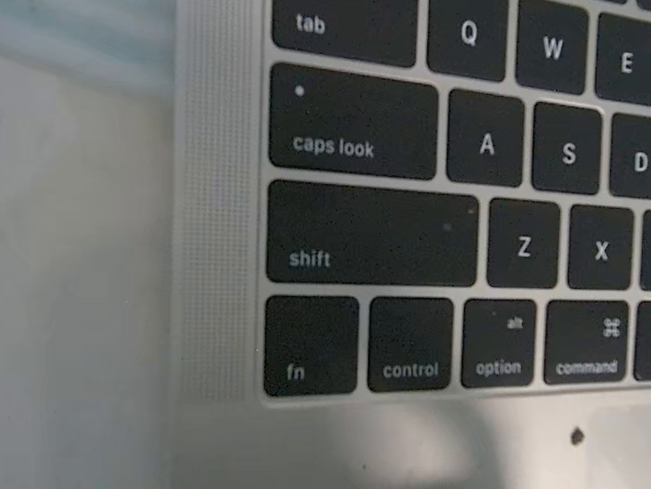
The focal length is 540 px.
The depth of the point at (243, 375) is 9.3 centimetres.
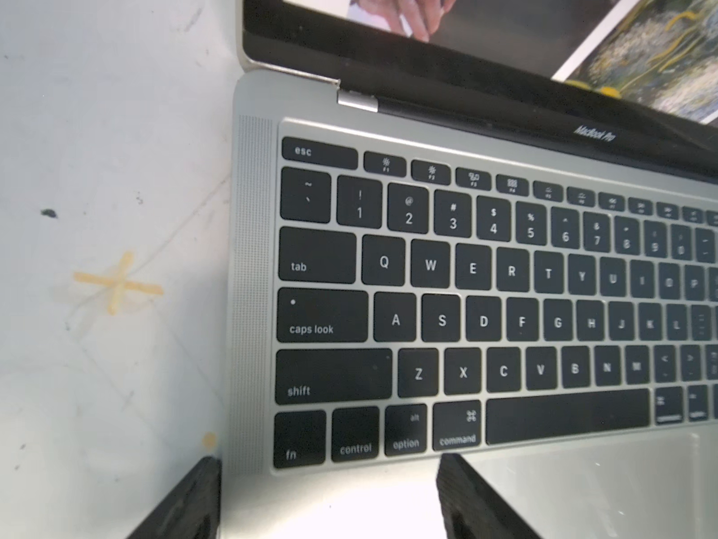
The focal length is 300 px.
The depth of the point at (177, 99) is 9.9 centimetres.
